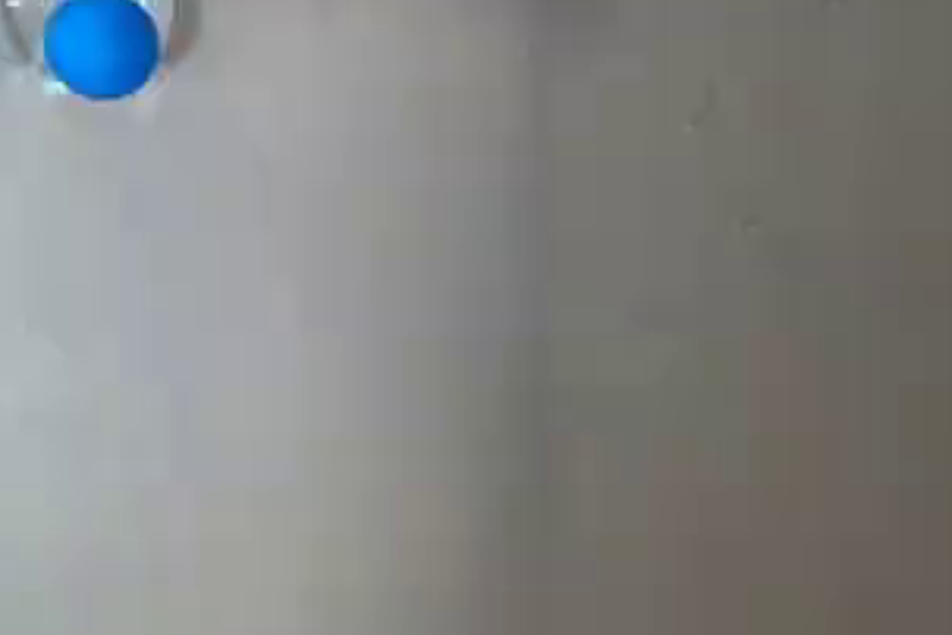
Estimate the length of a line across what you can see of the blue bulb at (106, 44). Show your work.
Actual size ≈ 4.0 cm
Edge pixels: (45, 44), (158, 44)
Apparent size = 158 − 45 = 113 px
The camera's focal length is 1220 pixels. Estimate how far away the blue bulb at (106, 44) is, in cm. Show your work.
Depth = focal length × actual size ÷ apparent size = 1220 × 4.0 ÷ 113 = 43.2 cm
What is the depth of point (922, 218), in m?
0.578
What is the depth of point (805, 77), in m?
0.568
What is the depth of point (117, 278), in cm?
59.7
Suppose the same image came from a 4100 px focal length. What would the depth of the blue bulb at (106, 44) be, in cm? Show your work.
Depth = focal length × actual size ÷ apparent size = 4100 × 4.0 ÷ 113 = 145.1 cm
